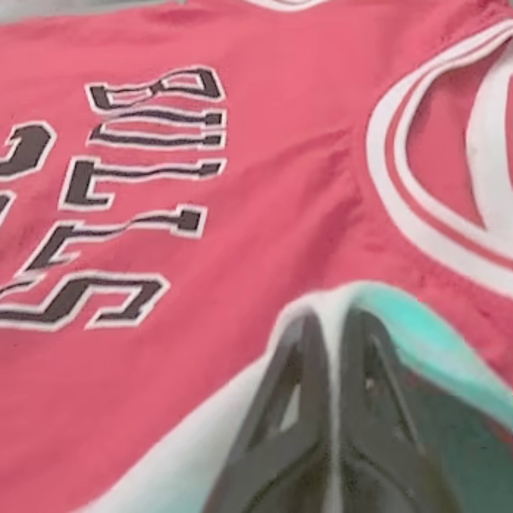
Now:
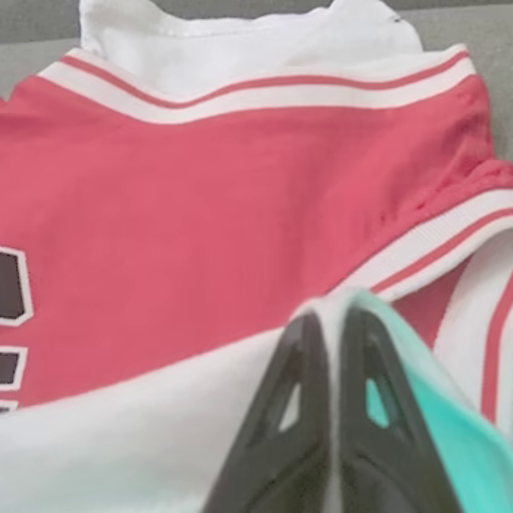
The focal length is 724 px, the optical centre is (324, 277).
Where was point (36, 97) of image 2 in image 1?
[204, 0]
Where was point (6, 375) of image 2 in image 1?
[216, 122]
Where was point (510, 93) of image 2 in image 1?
out of view
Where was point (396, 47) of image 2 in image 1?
out of view
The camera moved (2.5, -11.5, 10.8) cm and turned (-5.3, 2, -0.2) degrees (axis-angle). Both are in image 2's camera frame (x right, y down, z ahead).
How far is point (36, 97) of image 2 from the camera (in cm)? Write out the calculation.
Same point in image 1: (204, 0)
Lens distortion: small
Corrected for the turn = (204, 0) rotated by (5.3, -2, 0.2) degrees = (173, -82)
Parallax in y = -82 - 97 = -179 px
Pixels from centre = -82 - 277 = -359 px
Depth = (focal length * move down - pixels from centre * move ahead) / parallax = (724 * (-11.5) - (-359) * 10.8) / (-179) = (-8326 - (-3877.2)) / (-179) = -4448.8 / (-179) = 24.9 cm
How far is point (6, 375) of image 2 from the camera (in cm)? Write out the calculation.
Same point in image 1: (216, 122)
Lens distortion: small
Corrected for the turn = (216, 122) rotated by (5.3, -2, 0.2) degrees = (188, 49)
Parallax in y = 49 - 375 = -326 px
Pixels from centre = 49 - 277 = -228 px
Depth = (focal length * move down - pixels from centre * move ahead) / parallax = (724 * (-11.5) - (-228) * 10.8) / (-326) = (-8326 - (-2462.4)) / (-326) = -5863.6 / (-326) = 18.0 cm
